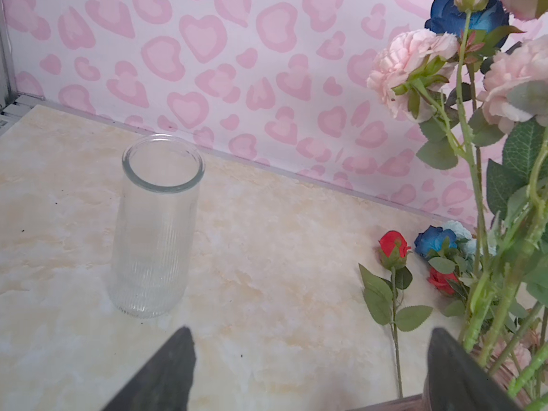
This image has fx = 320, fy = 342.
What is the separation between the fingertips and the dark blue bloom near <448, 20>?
around 27.8 cm
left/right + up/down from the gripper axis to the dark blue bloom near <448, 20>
right by 12.6 cm, up by 6.8 cm
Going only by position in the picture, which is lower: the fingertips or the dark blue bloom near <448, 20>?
the fingertips
